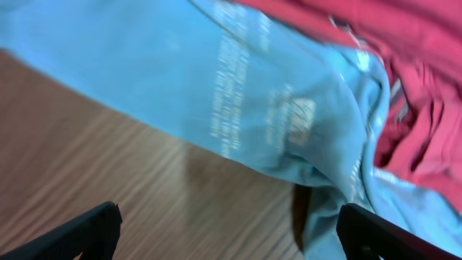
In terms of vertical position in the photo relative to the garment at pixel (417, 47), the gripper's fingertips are further down.
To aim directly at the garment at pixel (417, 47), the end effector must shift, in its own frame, up.
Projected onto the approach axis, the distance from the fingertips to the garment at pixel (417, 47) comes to 15 centimetres.
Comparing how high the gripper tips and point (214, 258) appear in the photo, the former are higher.
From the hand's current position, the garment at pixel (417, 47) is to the right.
